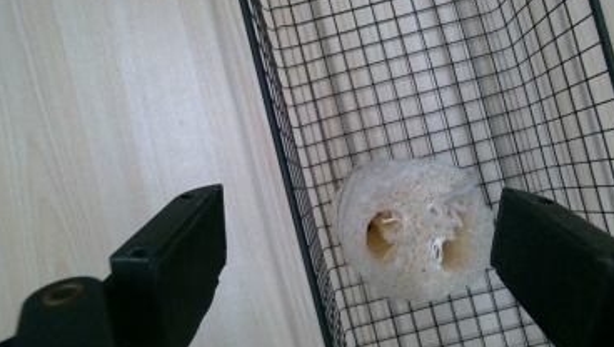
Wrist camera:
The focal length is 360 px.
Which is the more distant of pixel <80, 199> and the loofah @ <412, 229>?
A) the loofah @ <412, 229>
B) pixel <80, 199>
B)
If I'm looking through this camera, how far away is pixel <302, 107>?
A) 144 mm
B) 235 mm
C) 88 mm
B)
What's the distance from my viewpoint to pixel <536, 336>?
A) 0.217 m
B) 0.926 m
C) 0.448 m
A)
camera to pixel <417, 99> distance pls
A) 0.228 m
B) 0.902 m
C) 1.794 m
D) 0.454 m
A)
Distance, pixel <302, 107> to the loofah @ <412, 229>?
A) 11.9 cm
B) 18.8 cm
A)
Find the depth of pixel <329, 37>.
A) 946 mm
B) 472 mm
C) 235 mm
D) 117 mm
C)
